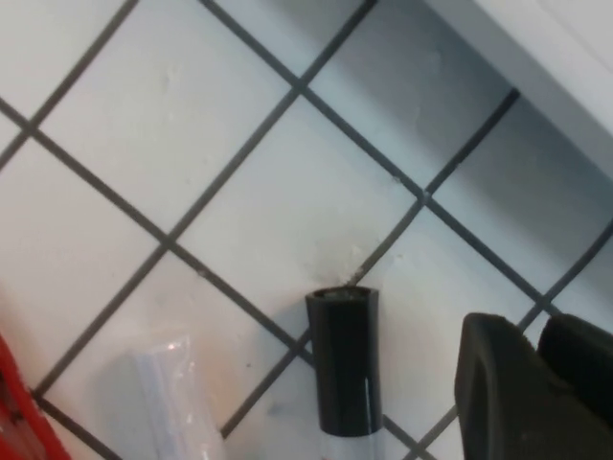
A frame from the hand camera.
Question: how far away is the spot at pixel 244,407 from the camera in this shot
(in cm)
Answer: 13.6

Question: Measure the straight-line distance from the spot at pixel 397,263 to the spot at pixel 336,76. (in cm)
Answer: 4.5

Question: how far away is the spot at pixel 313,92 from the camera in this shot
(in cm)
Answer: 13.2

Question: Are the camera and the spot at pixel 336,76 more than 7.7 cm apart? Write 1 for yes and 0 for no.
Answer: 1

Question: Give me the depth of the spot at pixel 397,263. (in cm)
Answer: 13.6

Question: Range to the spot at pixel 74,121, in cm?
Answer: 12.9

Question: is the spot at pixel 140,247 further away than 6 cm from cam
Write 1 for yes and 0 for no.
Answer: 1

